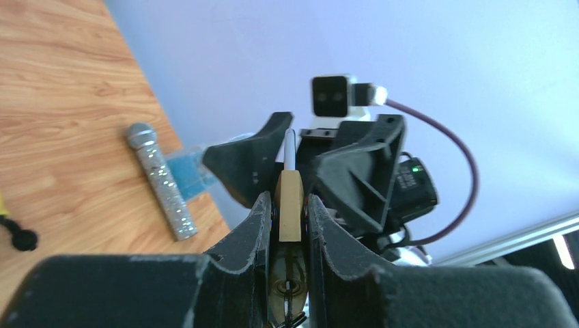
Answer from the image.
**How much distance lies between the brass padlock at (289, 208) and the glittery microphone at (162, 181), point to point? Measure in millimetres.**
About 488 mm, straight-line.

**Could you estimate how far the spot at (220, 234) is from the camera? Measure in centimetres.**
Somewhere near 70.9 cm.

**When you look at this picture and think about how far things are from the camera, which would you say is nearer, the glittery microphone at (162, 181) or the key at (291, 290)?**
The nearer one is the key.

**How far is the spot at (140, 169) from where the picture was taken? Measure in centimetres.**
The depth is 54.5 cm.

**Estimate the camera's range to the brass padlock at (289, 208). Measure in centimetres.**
It's 11.8 cm away.

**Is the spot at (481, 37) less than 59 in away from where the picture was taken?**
yes

